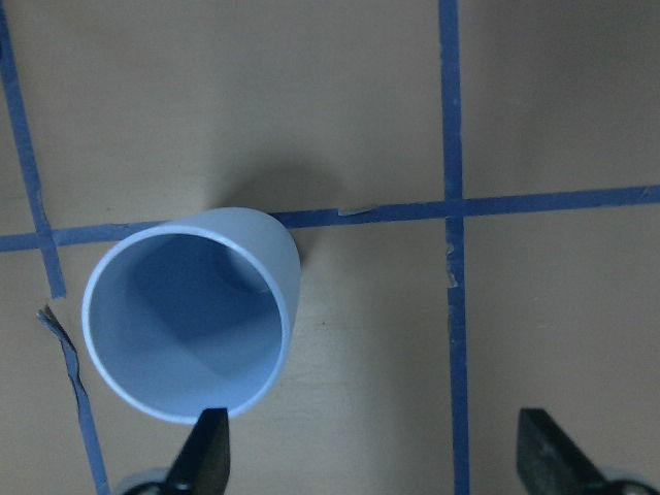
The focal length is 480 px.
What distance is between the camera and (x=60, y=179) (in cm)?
27.4

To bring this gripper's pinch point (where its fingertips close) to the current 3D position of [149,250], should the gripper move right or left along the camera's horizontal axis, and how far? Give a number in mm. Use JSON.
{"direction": "left", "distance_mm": 94}

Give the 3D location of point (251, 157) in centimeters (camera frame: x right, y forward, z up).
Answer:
(-4.5, 26.4, 5.1)

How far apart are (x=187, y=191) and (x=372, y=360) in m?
0.147

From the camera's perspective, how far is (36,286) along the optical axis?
292 millimetres

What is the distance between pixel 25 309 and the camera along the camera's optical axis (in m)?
0.296

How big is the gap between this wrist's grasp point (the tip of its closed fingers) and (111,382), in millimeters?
100

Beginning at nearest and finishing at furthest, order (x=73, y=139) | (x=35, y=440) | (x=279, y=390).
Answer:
(x=73, y=139) → (x=279, y=390) → (x=35, y=440)

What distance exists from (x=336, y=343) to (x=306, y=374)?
28 millimetres

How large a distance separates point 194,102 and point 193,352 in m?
0.132

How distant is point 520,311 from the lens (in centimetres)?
27.4

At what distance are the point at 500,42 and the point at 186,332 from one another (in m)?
0.214

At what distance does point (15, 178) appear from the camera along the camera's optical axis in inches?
10.86

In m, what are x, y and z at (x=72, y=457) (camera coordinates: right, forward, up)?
(-0.175, 0.321, -0.140)

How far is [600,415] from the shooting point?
0.286 meters

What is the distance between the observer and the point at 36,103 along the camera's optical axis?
265 millimetres

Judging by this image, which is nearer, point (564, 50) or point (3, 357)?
point (564, 50)

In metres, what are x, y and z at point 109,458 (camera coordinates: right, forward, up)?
(-0.149, 0.320, -0.140)

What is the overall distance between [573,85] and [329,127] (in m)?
0.127

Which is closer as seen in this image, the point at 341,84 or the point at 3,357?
the point at 341,84

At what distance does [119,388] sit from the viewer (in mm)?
184

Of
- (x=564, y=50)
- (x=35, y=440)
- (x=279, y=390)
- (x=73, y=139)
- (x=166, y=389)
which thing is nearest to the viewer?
(x=166, y=389)

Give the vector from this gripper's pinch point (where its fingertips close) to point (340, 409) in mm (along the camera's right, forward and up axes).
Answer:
(-7, 138, -42)

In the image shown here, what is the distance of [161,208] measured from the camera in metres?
0.275

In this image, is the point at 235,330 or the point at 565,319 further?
the point at 565,319

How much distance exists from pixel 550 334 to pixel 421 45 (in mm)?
176

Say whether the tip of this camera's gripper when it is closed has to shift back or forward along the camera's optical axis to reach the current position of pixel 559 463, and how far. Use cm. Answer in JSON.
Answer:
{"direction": "back", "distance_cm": 4.2}
